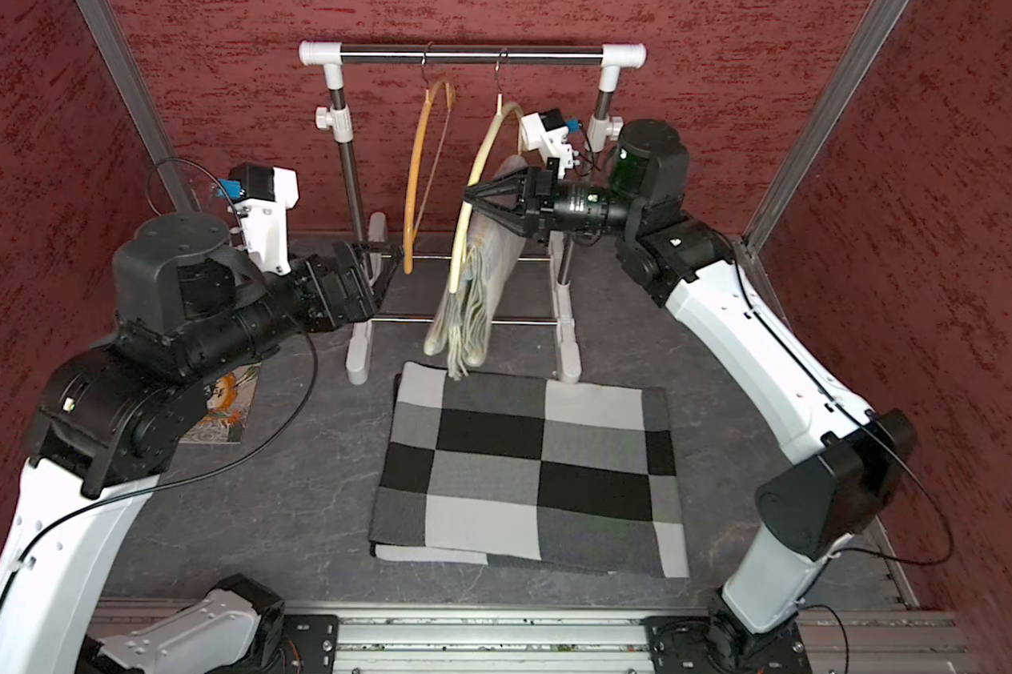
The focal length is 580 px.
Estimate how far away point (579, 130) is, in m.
0.661
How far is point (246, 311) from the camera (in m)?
0.437
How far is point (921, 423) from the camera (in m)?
0.834
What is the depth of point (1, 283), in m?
0.717
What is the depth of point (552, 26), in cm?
90.6
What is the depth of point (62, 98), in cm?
83.1
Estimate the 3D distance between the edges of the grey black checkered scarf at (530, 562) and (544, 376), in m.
0.297
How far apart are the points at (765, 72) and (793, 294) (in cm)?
43.9
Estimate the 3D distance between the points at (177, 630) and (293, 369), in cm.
52.0
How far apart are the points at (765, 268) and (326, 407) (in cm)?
96.4
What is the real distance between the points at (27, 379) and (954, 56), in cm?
130.9
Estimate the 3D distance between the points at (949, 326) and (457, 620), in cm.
77.9
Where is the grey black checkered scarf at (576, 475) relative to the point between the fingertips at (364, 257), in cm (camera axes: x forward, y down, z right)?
33.8, 31.9, 27.6
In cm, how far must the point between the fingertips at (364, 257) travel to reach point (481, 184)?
17.5
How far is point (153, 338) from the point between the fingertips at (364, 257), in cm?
22.3
